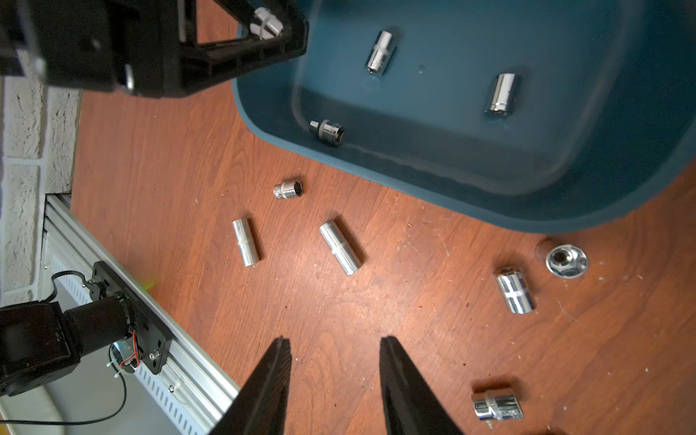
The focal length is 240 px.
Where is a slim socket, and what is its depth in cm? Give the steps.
Pixel: (243, 231)
Edges: (238, 219), (252, 264)
Size in pixels = sqrt((252 - 238)^2 + (264 - 219)^2) = 47 px
True size: about 4.7 cm
Depth = focal length * true size / size in pixels = 240 * 4.7 / 47 = 24.0 cm
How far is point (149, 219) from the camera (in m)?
0.34
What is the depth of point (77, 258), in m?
0.45
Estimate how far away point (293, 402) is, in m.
0.26
